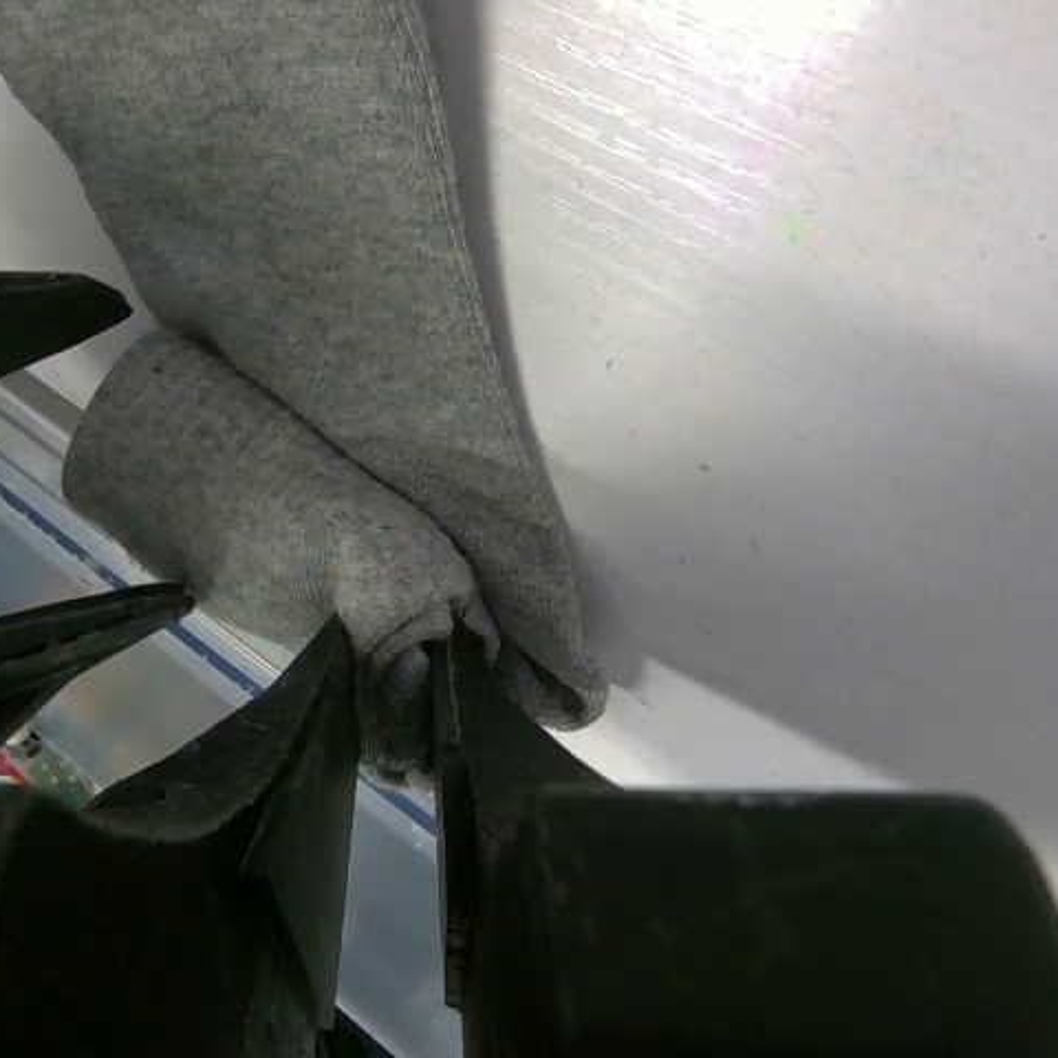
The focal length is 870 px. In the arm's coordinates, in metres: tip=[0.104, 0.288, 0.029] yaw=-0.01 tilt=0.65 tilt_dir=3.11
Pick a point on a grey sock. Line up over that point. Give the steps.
Grey sock: pixel (252, 144)
Going straight down, the gripper lands at: (465, 562)
Offset right in the image ≈ -0.032 m
Offset up in the image ≈ 0.072 m
Image right, in the arm's axes = (cos(yaw), sin(yaw)) = (cos(-0.01), sin(-0.01)) = (1.000, -0.010)
Image up, in the arm's axes = (-sin(yaw), cos(yaw)) = (0.010, 1.000)
Move = offset right * image right + offset up * image up = -0.032 * (1.000, -0.010) + 0.072 * (0.010, 1.000) = (-0.031, 0.072) m
New position = tip + move = (0.104, 0.288) + (-0.031, 0.072) = (0.073, 0.360) m
Length of the move = sqrt((-0.031)^2 + 0.072^2) = 0.078 m
Lined up to begin with (within 0.02 m)? 0.078 >= 0.02, so no
